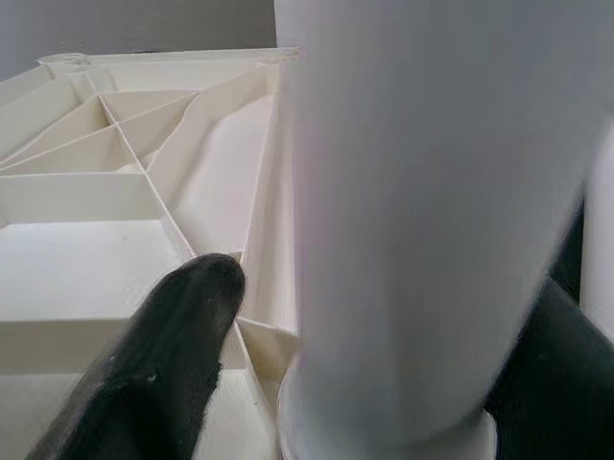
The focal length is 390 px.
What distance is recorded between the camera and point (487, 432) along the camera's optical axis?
69mm

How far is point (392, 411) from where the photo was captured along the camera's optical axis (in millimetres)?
63

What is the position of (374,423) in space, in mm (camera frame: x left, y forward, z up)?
(-11, 65, -33)

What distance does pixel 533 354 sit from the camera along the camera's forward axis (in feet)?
0.197

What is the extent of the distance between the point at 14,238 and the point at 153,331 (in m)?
0.202

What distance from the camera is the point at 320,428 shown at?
0.251 ft

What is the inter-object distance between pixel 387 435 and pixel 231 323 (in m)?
0.040

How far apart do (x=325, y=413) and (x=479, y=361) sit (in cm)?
3.1

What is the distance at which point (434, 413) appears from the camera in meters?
0.064

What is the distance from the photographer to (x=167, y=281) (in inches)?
2.99

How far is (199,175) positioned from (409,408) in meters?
0.234

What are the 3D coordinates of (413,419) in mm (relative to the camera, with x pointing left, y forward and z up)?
(-18, 64, -32)

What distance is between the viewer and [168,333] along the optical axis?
6.3 centimetres

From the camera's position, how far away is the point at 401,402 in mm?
62

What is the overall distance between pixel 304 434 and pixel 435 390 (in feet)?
0.108

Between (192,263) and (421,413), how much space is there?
0.174 ft

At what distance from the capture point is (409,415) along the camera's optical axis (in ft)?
0.209

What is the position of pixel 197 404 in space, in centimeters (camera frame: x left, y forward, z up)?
(1.9, 6.9, -3.2)
